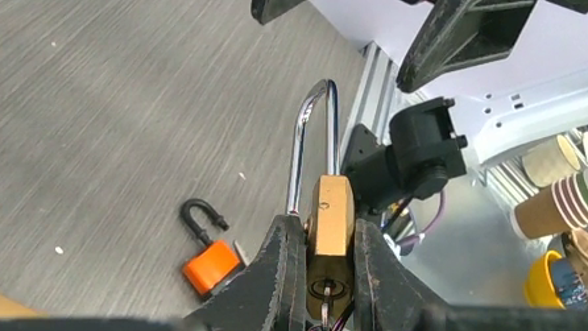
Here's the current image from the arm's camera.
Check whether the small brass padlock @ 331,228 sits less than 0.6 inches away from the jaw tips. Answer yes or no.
No
